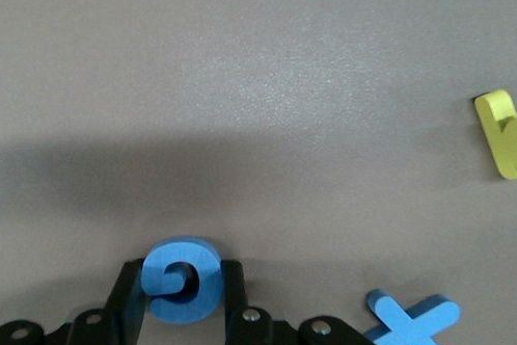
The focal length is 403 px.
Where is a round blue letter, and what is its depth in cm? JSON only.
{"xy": [182, 281], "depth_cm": 14.5}
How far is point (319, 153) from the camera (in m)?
0.15
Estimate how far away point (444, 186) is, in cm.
15.3
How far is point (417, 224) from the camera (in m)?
0.15
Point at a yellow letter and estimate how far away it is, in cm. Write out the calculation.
Pixel: (509, 135)
Edge pixels: (506, 91), (506, 178)
Span in the image = 178 - 91 = 87 px
Actual span ≈ 3.2 cm
Distance from the camera = focal length × actual span / span in the image = 403 × 3.2 / 87 = 14.8 cm
